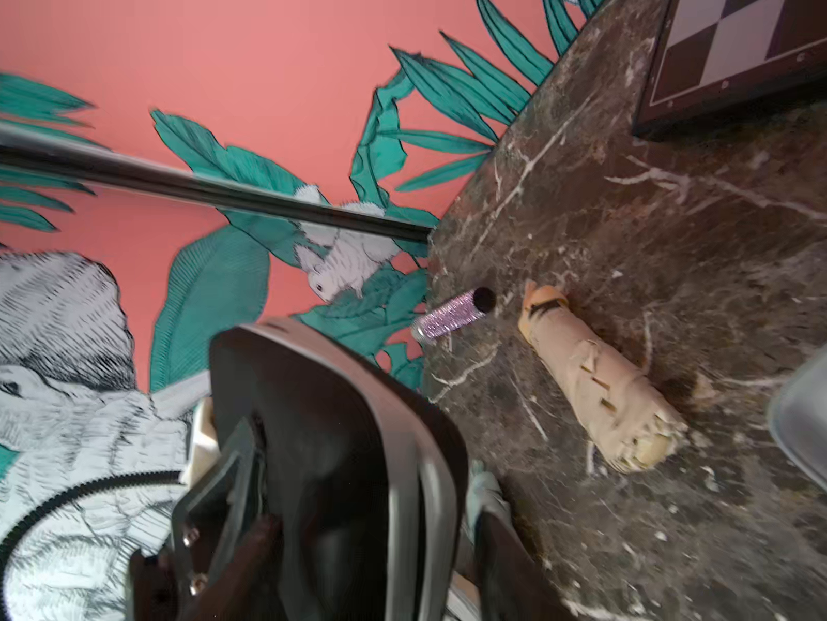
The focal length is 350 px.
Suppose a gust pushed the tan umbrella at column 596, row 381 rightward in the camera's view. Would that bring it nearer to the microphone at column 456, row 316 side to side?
no
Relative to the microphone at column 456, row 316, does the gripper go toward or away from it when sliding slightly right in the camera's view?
toward
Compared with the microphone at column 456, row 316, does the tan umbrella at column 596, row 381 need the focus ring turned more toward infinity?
no
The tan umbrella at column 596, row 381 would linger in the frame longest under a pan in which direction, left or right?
right
